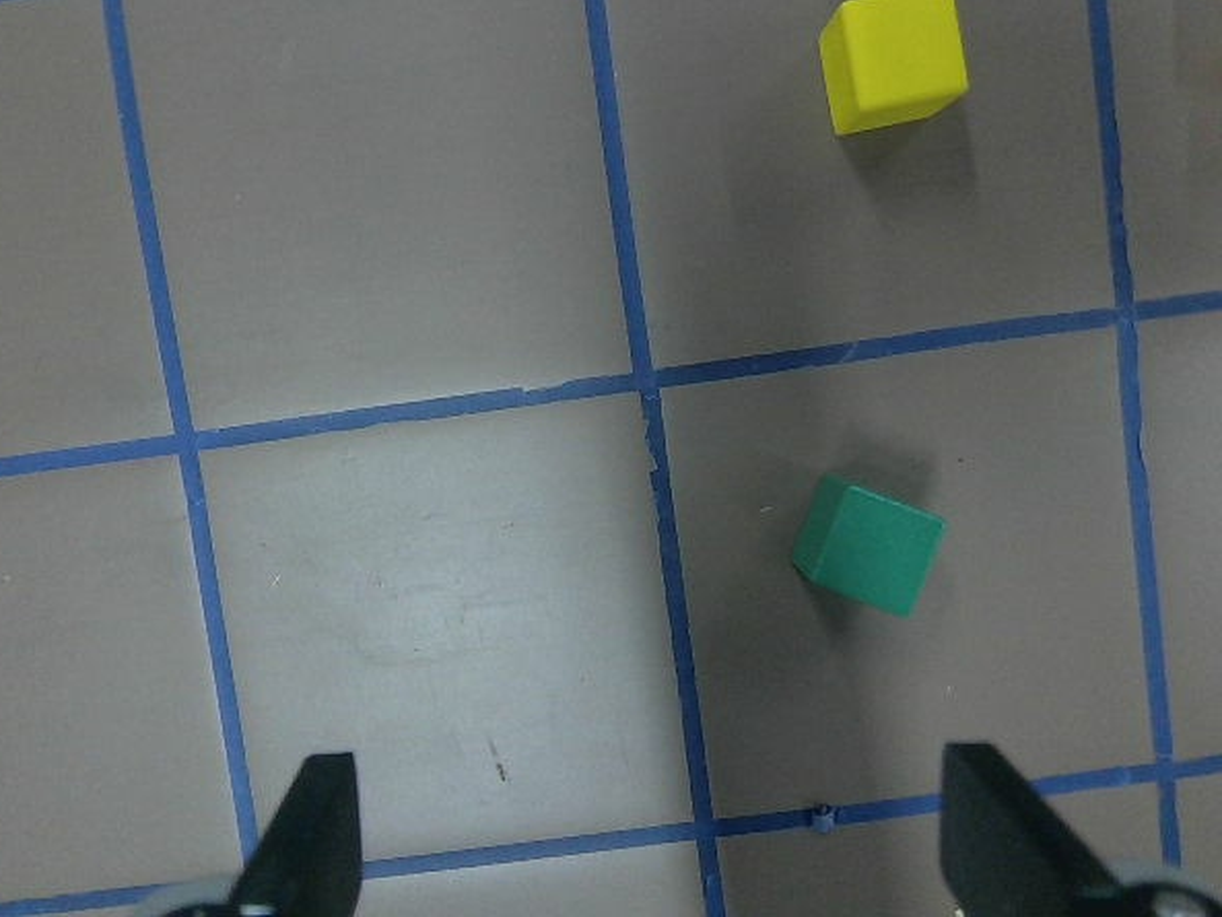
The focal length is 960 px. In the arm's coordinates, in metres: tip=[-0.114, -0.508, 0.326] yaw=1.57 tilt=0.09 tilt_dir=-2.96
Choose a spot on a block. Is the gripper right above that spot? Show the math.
Block: pixel (889, 46)
Where the gripper would land: (608, 520)
Offset right in the image ≈ 0.127 m
Offset up in the image ≈ 0.216 m
Image right, in the arm's axes = (cos(yaw), sin(yaw)) = (cos(1.57), sin(1.57)) = (0.001, 1.000)
Image up, in the arm's axes = (-sin(yaw), cos(yaw)) = (-1.000, 0.001)
Move = offset right × image right + offset up × image up = 0.127 × (0.001, 1.000) + 0.216 × (-1.000, 0.001) = (-0.216, 0.127) m
New position = tip + move = (-0.114, -0.508) + (-0.216, 0.127) = (-0.330, -0.381) m
Distance to move = √((-0.216)² + 0.127²) = 0.251 m
Lined up (within 0.02 m)? 0.251 ≥ 0.02, so no
